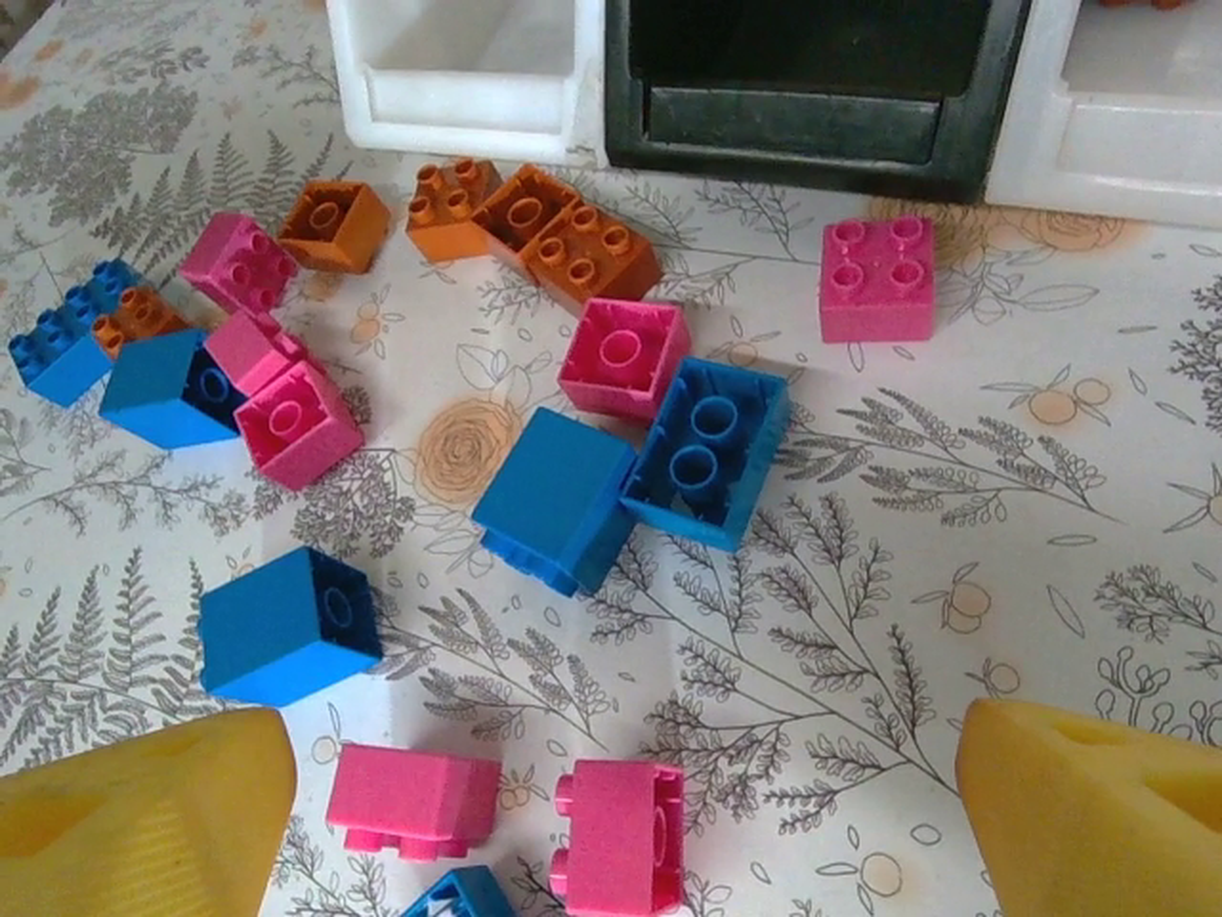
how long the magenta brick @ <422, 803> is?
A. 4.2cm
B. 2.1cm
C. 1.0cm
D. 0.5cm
A
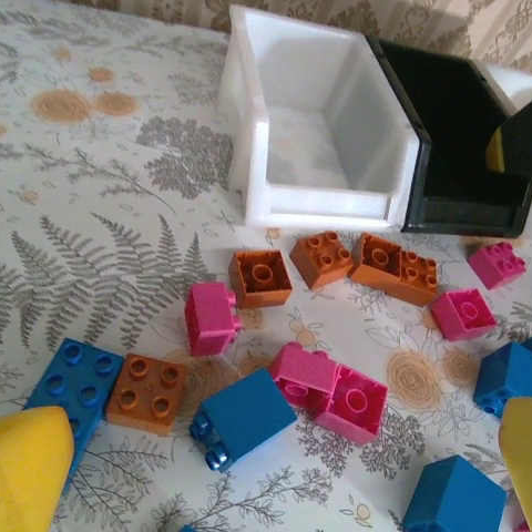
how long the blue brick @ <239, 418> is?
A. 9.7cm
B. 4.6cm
B
